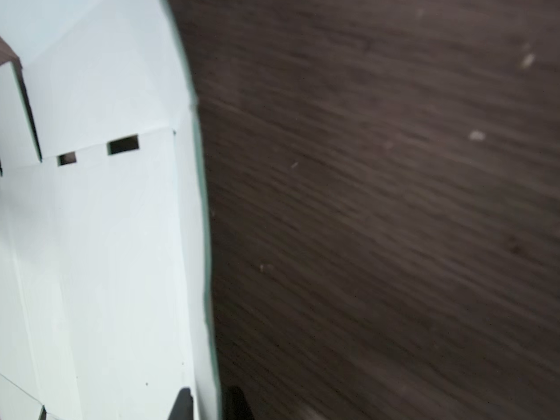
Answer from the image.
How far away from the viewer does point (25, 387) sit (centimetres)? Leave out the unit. 15.4
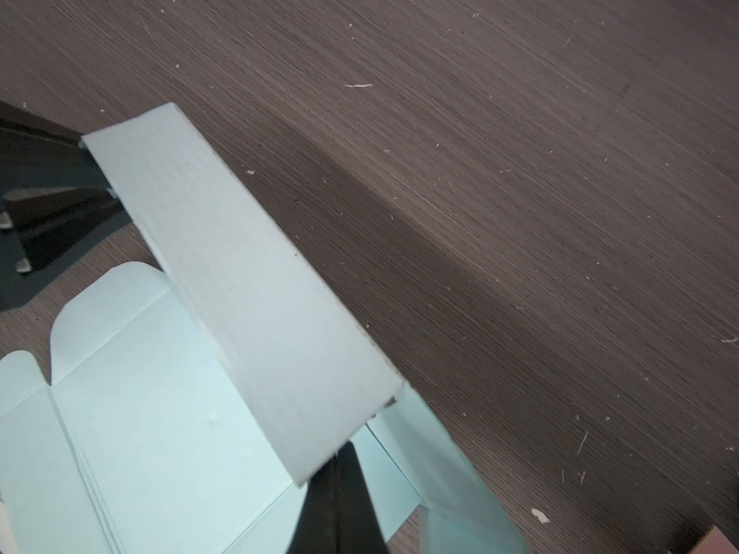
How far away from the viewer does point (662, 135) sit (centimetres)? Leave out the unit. 28.6
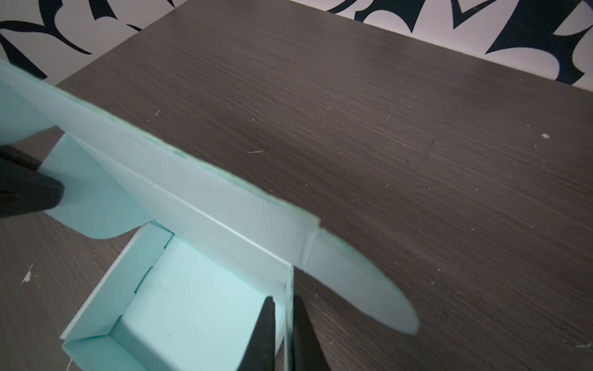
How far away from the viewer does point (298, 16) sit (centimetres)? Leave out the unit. 42.8
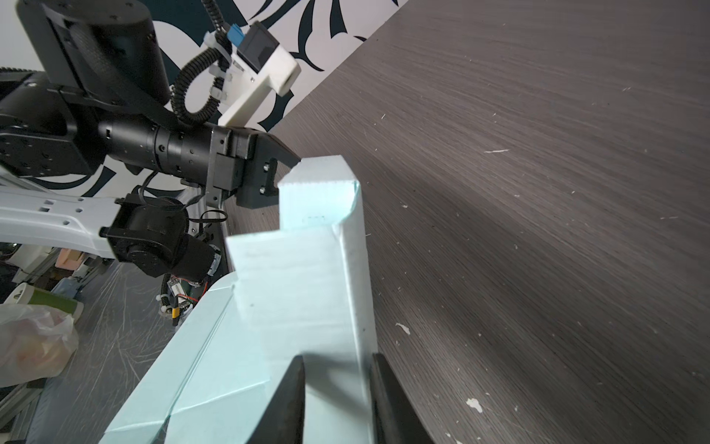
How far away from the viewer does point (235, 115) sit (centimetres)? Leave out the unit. 22.1
